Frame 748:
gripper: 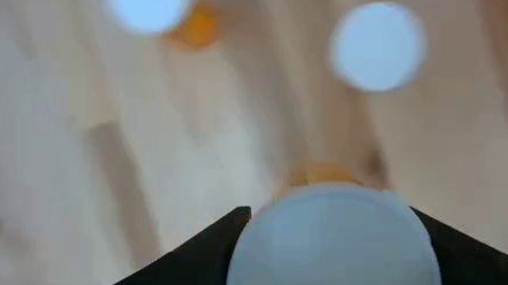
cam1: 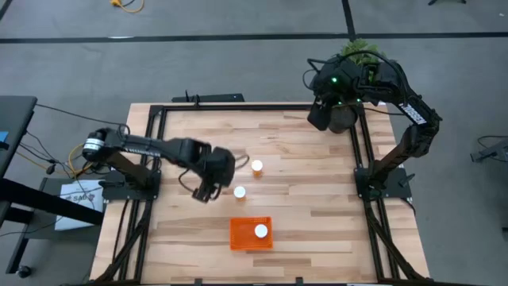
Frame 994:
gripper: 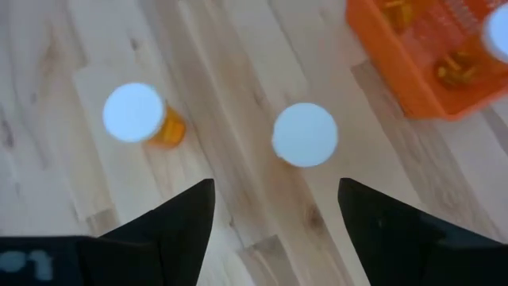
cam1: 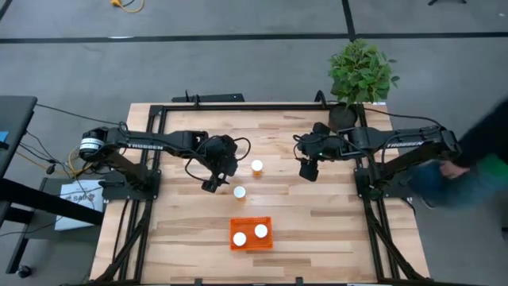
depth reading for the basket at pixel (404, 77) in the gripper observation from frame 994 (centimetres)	21.0
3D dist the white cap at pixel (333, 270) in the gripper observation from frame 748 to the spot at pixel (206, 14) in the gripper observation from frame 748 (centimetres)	21.8
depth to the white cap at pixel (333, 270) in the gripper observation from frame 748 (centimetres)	7.8
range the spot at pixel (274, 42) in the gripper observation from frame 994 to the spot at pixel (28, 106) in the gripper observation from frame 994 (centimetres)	26.1
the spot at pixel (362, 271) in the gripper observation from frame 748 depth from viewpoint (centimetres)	7.7
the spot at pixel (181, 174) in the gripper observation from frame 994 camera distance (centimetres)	24.5
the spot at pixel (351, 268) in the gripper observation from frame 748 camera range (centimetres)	7.8
